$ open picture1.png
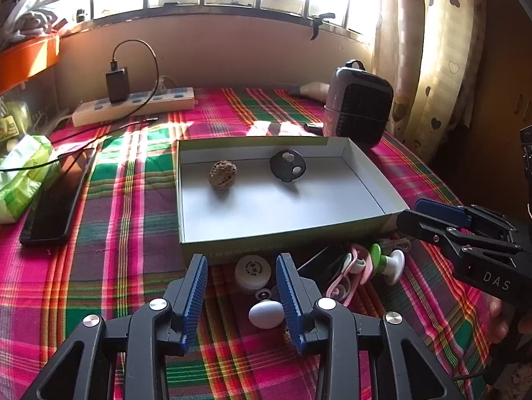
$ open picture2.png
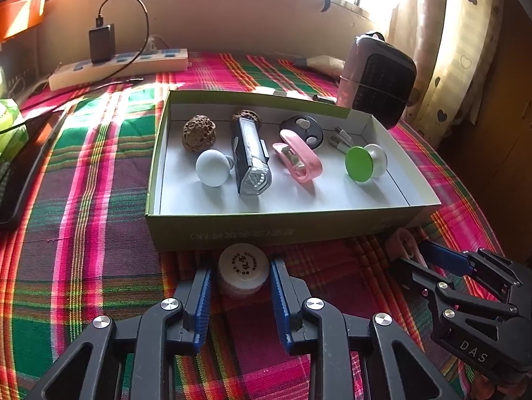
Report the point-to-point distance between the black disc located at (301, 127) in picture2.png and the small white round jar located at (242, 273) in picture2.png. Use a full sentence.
The distance separating the black disc located at (301, 127) in picture2.png and the small white round jar located at (242, 273) in picture2.png is roughly 14.8cm.
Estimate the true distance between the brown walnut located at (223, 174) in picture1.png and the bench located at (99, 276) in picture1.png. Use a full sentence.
The vector from the brown walnut located at (223, 174) in picture1.png to the bench located at (99, 276) in picture1.png has a length of 15.5cm.
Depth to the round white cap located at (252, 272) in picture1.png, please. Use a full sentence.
The round white cap located at (252, 272) in picture1.png appears at a camera distance of 16.4cm.
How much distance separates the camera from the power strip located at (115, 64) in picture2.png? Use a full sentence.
Relative to the camera, the power strip located at (115, 64) in picture2.png sits at a depth of 27.6cm.
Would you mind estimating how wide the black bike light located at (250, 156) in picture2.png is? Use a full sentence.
Width-wise, the black bike light located at (250, 156) in picture2.png comes in at 2.5cm.
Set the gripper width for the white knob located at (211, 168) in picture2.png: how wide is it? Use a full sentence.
The width across the white knob located at (211, 168) in picture2.png works out to 2.5cm.
